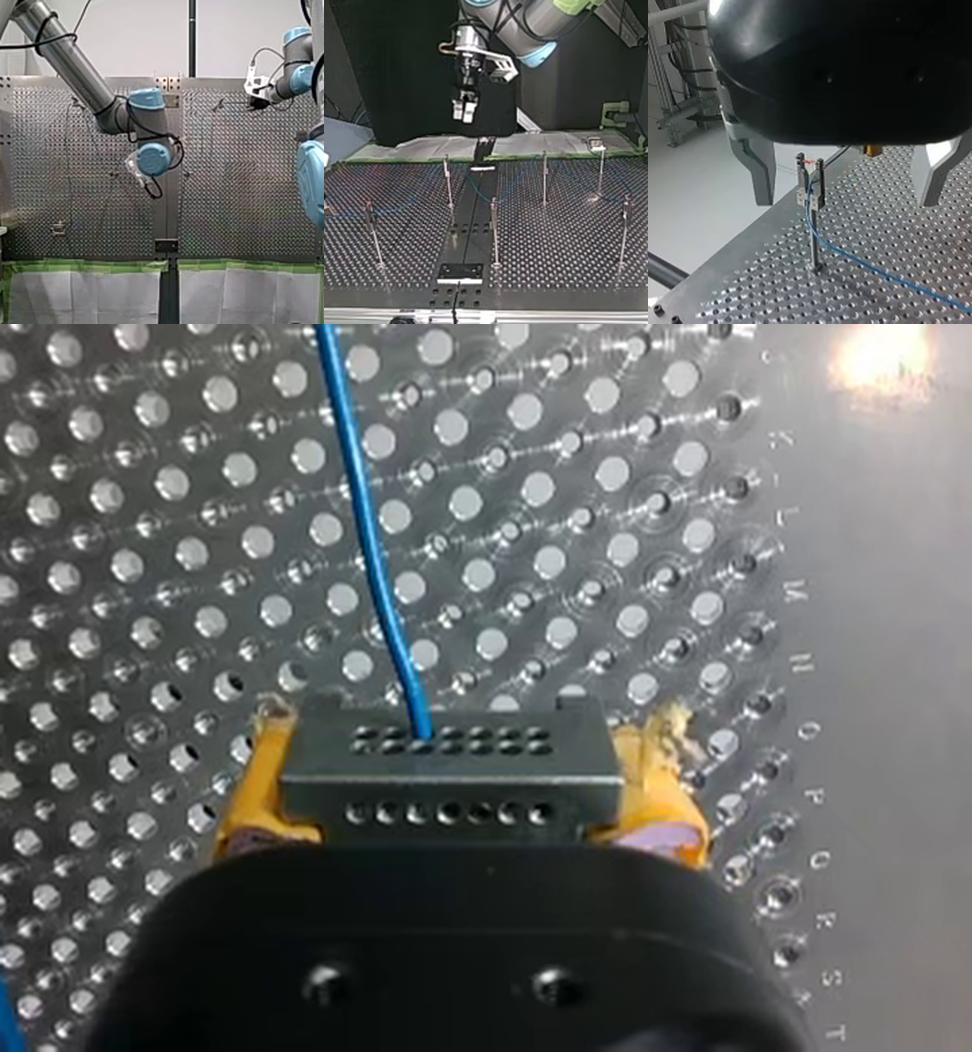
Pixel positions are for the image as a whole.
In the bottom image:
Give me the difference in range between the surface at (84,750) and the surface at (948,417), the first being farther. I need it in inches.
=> ~1.7 inches
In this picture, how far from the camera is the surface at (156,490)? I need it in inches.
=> ~10.1 inches
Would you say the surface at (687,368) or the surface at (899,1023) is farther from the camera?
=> the surface at (899,1023)
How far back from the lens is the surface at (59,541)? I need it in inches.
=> ~10.3 inches
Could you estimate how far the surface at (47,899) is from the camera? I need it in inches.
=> ~11.7 inches
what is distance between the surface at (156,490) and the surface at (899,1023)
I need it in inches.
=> ~10.7 inches
